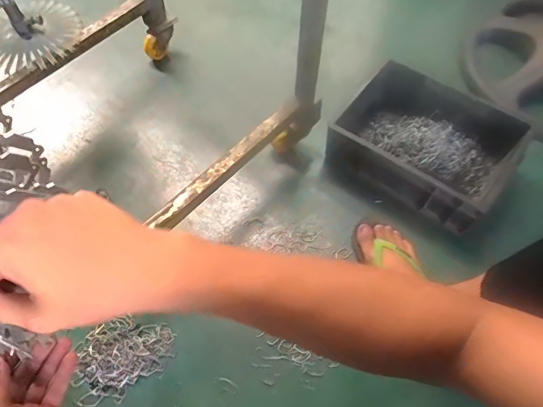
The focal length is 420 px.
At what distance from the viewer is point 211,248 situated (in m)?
0.282

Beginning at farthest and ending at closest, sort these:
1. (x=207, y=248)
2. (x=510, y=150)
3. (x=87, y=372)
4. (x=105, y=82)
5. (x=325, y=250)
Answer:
(x=105, y=82)
(x=510, y=150)
(x=325, y=250)
(x=87, y=372)
(x=207, y=248)

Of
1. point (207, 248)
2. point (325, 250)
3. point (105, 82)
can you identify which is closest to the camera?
point (207, 248)

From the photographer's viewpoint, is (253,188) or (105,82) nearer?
(253,188)

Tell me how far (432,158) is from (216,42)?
82.1 centimetres

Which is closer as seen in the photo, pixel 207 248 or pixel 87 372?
pixel 207 248

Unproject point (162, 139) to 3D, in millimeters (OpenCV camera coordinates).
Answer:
(-256, -151, 974)

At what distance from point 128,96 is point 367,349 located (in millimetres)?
920

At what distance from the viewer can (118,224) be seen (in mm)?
279

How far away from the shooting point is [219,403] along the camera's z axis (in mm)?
714

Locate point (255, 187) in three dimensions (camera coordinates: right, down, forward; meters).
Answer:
(-0.034, -0.035, 0.913)

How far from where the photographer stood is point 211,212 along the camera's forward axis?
880 mm

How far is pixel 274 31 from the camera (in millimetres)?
1307

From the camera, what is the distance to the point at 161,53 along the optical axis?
3.581 ft

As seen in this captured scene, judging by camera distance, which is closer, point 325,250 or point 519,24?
point 325,250

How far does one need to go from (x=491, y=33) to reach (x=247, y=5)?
2.231 ft

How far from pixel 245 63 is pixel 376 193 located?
72.4 cm

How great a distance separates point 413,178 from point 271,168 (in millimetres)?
305

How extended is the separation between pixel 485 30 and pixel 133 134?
0.948 metres

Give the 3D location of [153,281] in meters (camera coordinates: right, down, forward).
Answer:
(-0.076, 0.050, 0.266)

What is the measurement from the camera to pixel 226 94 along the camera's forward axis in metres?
1.052

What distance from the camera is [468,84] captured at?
1176 millimetres

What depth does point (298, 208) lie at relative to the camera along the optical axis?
0.895 meters
